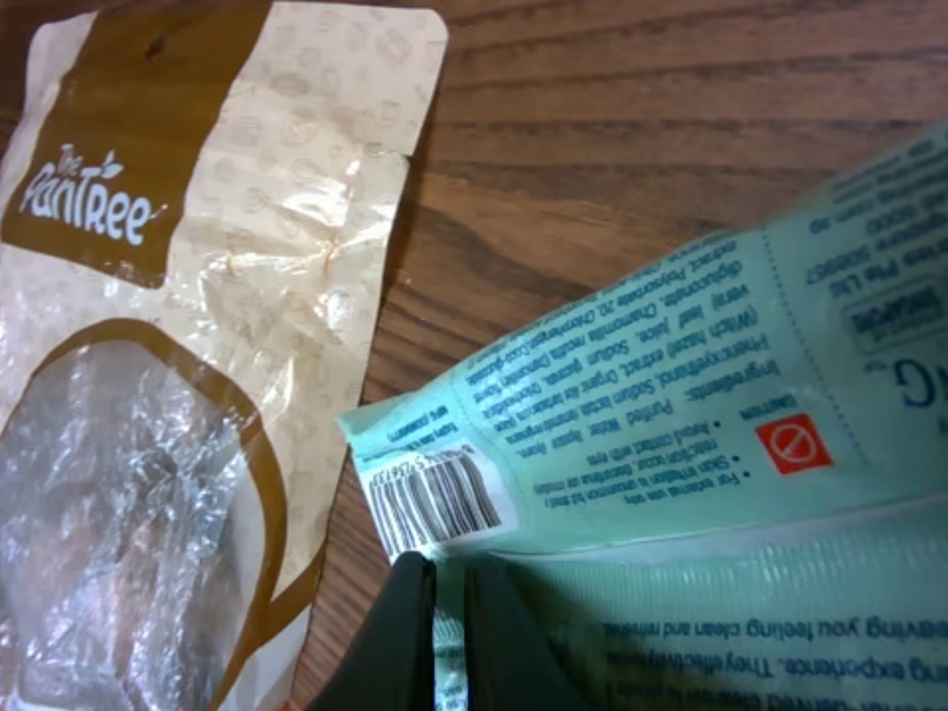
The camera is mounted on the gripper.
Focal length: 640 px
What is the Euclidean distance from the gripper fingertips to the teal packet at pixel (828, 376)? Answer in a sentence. From the end effector fingertips to the teal packet at pixel (828, 376) it is 0.057 meters.
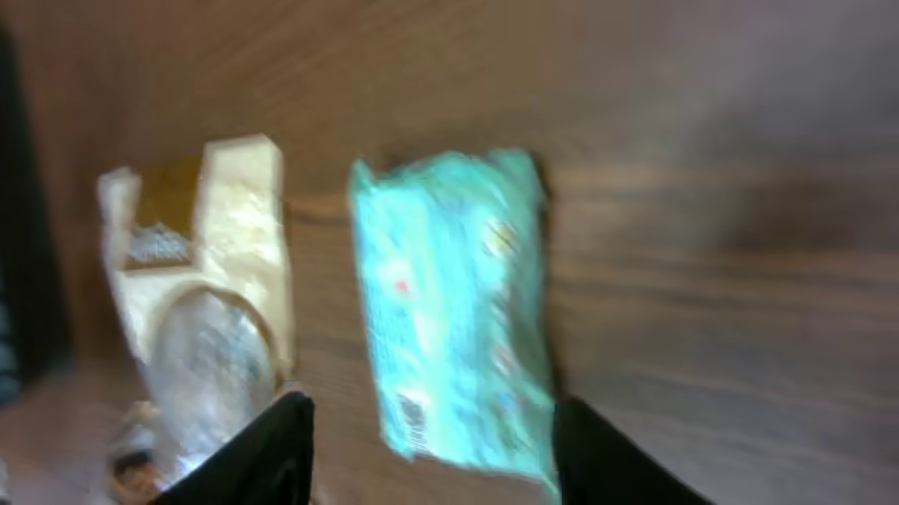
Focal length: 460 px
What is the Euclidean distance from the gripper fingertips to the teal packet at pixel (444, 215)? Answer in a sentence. From the end effector fingertips to the teal packet at pixel (444, 215) it is 0.070 meters.
